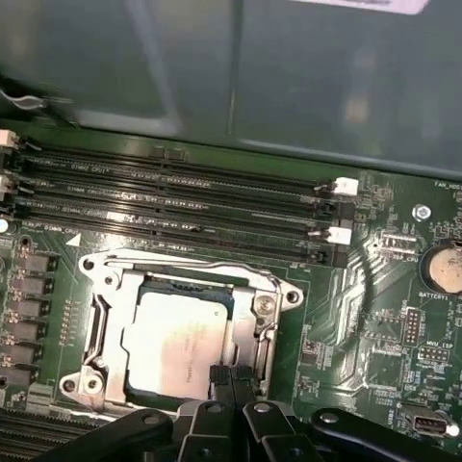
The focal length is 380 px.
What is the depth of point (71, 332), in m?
0.175
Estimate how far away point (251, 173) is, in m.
0.174
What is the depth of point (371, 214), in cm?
17.3
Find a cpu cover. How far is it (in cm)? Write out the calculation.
Position in the image: (114, 299)
Edge pixels: (88, 325), (274, 350)
Size in the image = √((274 − 88)² + (350 − 325)²) = 188 px
Actual size ≈ 8.3 cm
Distance = focal length × actual size ÷ size in the image = 380 × 8.3 ÷ 188 = 16.8 cm
